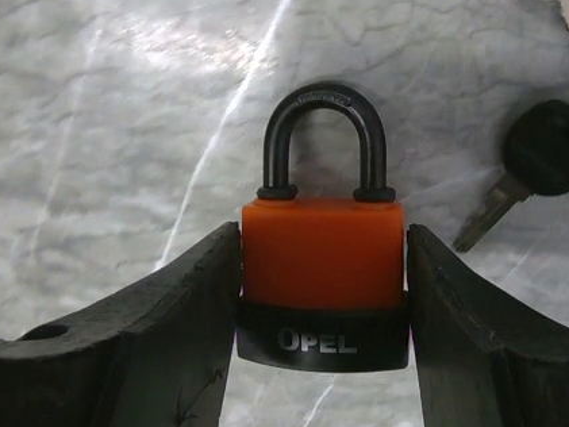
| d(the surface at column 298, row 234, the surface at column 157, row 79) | 5.8 cm |
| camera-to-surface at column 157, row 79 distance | 14.6 cm |
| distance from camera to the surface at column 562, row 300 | 16.0 cm |
